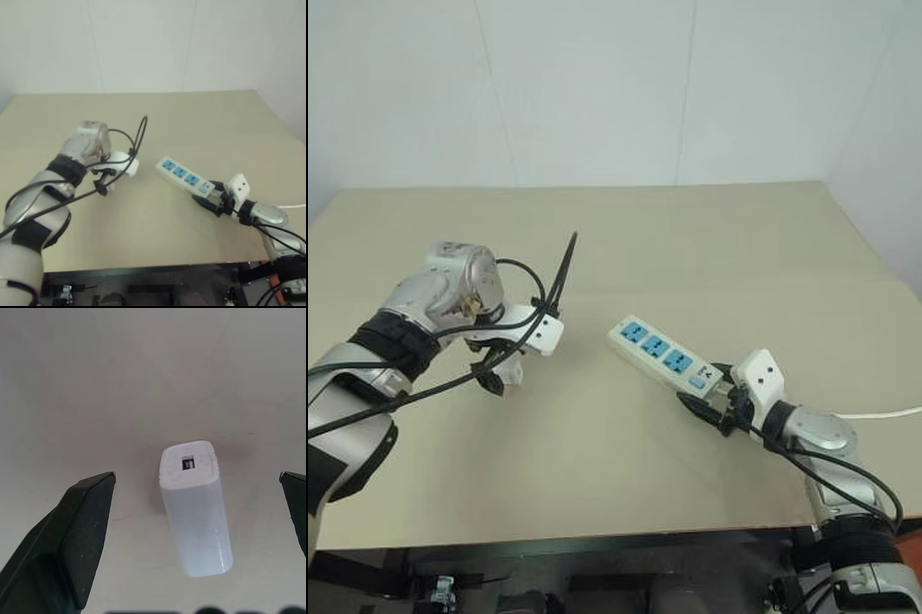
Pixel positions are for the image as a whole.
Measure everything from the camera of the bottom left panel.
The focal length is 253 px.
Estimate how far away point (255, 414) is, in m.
0.107
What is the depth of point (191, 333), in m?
0.093
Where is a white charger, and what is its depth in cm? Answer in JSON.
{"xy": [194, 506], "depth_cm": 9.5}
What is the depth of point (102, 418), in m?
0.108
